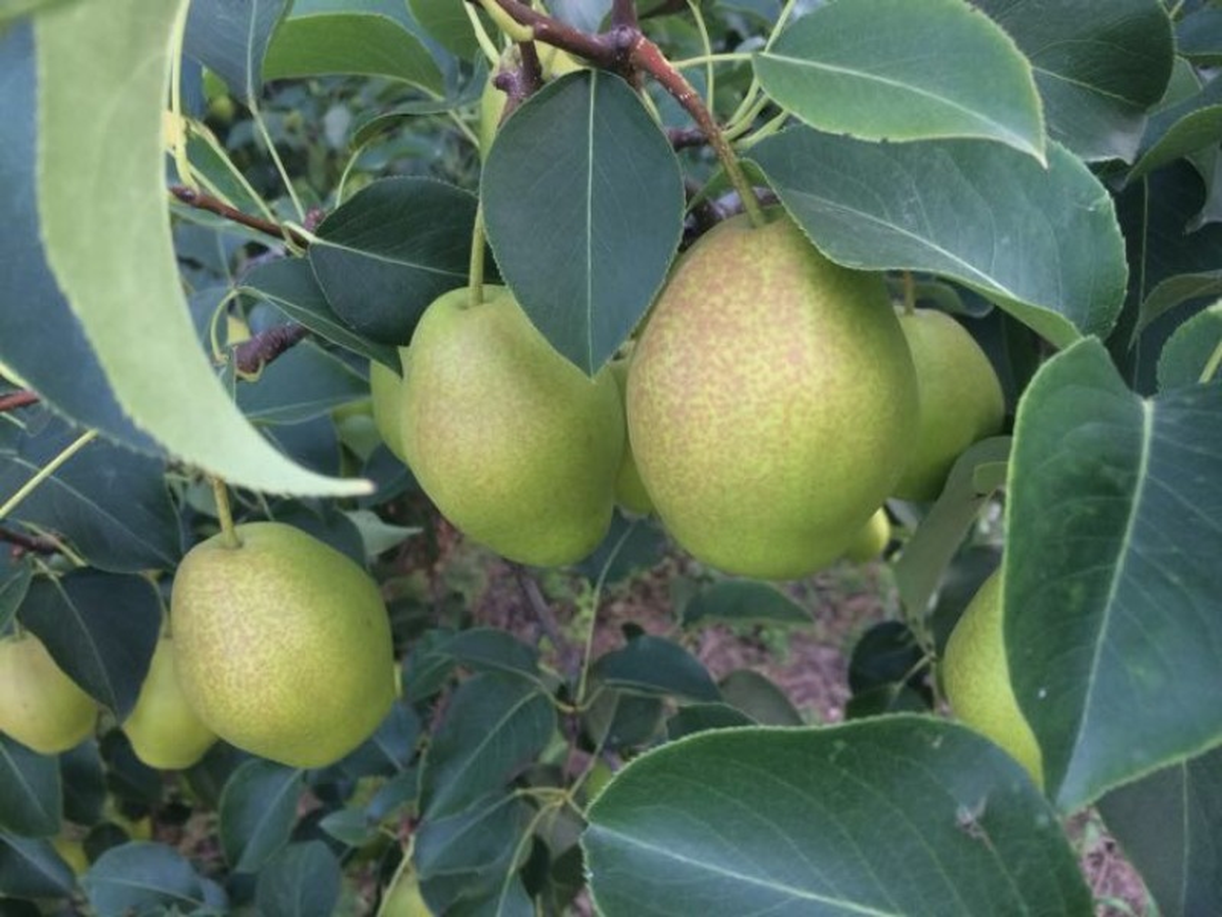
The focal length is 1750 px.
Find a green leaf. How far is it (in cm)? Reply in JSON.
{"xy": [963, 222], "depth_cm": 42.3}
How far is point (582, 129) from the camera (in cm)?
43.5
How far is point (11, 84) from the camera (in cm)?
37.2
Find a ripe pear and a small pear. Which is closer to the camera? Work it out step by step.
Ripe pear: pixel (769, 399), depth ≈ 40.6 cm
Small pear: pixel (510, 430), depth ≈ 45.6 cm
Comparison: 40.6 < 45.6
Answer: ripe pear
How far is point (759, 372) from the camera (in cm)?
40.7
